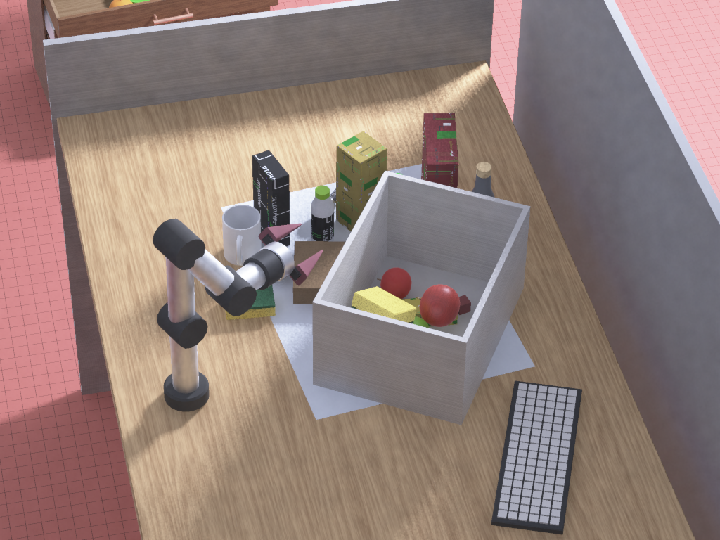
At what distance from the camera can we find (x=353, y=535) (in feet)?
13.086

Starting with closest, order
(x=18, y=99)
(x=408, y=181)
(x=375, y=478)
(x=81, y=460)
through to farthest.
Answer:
(x=375, y=478) → (x=408, y=181) → (x=81, y=460) → (x=18, y=99)

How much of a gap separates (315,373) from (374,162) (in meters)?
0.483

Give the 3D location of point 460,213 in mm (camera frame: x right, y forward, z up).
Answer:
(199, 4373, 112)

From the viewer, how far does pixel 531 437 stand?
4143 millimetres

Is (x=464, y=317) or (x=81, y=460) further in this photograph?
(x=81, y=460)

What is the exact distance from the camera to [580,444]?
13.635 ft

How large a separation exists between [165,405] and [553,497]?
758 millimetres

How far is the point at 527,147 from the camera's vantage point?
507.6 centimetres

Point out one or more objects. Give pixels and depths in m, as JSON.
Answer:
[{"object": "mug", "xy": [240, 233], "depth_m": 4.442}, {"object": "bottle", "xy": [322, 215], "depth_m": 4.484}]

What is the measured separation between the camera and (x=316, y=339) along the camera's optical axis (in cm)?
417.4

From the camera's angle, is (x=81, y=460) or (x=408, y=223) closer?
(x=408, y=223)

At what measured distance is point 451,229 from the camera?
14.471 feet

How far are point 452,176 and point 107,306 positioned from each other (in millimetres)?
736

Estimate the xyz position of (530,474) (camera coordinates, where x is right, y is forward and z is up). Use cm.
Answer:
(31.3, 407.6, -37.6)

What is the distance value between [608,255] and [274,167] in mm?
715

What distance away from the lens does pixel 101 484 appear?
522.5 cm

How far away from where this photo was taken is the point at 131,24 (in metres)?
5.844
